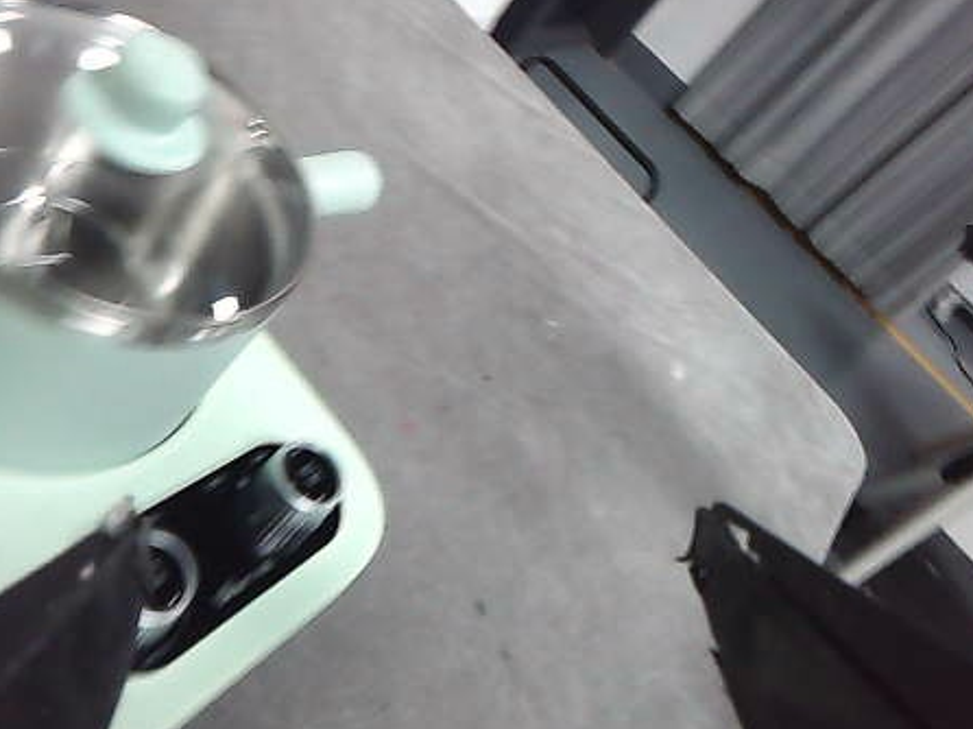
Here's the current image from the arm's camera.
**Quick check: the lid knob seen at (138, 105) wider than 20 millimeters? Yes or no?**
Yes.

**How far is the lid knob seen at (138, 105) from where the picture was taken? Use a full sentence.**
Along the camera's viewing axis, the lid knob seen at (138, 105) is 0.327 meters out.

